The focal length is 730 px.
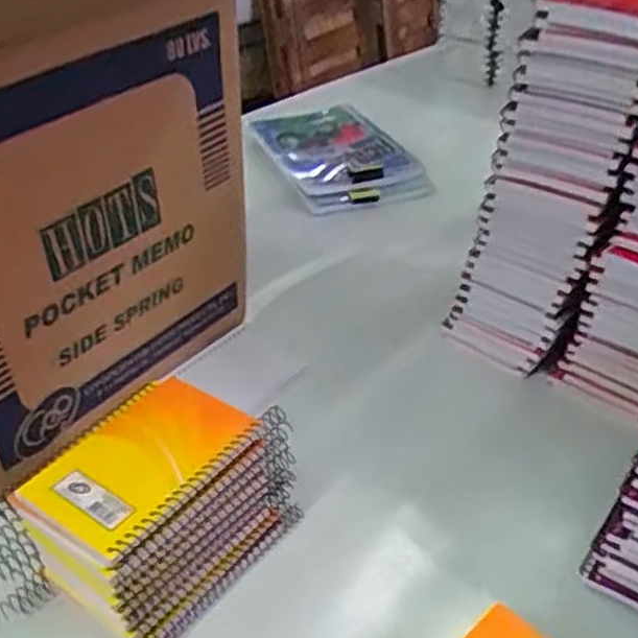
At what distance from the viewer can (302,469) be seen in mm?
551

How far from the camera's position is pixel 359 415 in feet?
2.010

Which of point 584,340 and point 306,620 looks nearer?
point 306,620

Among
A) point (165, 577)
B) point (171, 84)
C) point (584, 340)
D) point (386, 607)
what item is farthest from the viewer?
point (584, 340)

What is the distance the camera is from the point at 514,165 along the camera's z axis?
58.9 centimetres

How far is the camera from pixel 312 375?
648 mm

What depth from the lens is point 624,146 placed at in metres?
0.537

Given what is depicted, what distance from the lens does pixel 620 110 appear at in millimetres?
531

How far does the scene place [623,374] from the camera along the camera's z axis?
2.025 feet

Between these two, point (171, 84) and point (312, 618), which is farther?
point (171, 84)

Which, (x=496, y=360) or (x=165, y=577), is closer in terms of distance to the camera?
(x=165, y=577)

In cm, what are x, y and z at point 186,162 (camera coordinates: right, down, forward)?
(-10.2, -11.7, 56.7)

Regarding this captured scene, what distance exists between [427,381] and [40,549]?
36.0 centimetres

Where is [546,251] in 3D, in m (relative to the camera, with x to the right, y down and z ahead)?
(0.179, -0.051, 0.602)

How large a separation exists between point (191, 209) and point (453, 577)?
34.1cm

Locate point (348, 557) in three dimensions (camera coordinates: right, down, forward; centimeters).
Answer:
(2.0, 16.6, 49.1)

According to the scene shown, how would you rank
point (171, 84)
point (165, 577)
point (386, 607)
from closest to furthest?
1. point (165, 577)
2. point (386, 607)
3. point (171, 84)

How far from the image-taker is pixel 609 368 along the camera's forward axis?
0.623 meters

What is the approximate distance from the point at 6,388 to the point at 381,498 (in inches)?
11.06

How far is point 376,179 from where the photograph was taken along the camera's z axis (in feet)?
3.045

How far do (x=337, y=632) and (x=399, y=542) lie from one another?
87 mm

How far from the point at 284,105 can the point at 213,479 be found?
0.867 meters

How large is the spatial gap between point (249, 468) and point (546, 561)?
8.49 inches
